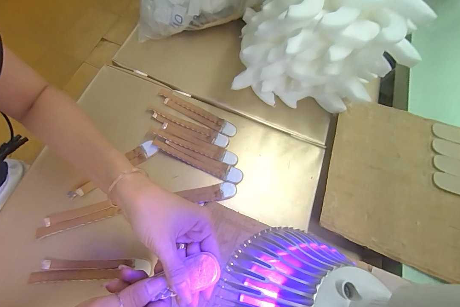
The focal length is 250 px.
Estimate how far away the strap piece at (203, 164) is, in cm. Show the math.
Opposite edges: (152, 144), (242, 176)
Physical span ≈ 15.8 cm
Span in the image = sqrt((242 - 152)^2 + (176 - 144)^2) = 96 px
Depth = focal length * physical span / span in the image = 250 * 15.8 / 96 = 41.1 cm
